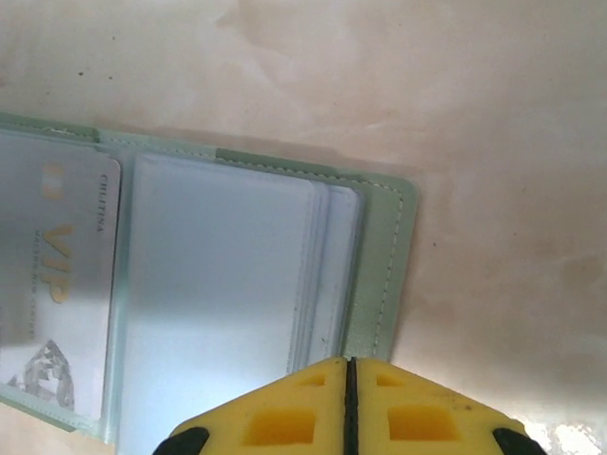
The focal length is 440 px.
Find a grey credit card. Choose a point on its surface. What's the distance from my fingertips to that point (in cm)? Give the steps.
Where the fingertips would meet: at (353, 381), depth ≈ 9.3 cm
Grey credit card: at (57, 187), depth ≈ 14.1 cm
Forward = object depth - fingertip depth = 14.1 - 9.3 = 4.8 cm
Right of the fingertips ≈ -9.7 cm
Down from the fingertips ≈ -4.5 cm
Distance = sqrt(forward^2 + right^2 + down^2) = sqrt(4.8^2 + (-9.7)^2 + (-4.5)^2) = 11.7 cm
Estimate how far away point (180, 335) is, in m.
0.127
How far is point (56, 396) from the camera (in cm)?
14.5
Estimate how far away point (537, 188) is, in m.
0.102
